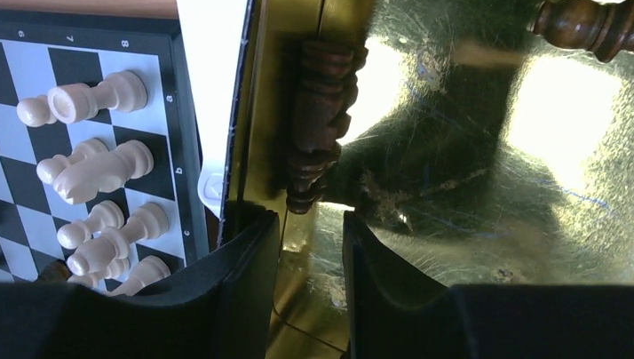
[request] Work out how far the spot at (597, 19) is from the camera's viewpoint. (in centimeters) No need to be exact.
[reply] 9 cm.
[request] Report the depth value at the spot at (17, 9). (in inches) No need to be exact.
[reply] 8 in.
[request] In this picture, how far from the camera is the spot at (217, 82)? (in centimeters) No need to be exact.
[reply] 14 cm.
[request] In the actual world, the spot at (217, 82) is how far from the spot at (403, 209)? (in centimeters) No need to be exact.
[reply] 8 cm.
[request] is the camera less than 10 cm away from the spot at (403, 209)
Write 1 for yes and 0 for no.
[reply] 0
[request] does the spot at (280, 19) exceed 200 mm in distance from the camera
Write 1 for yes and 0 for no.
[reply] 0
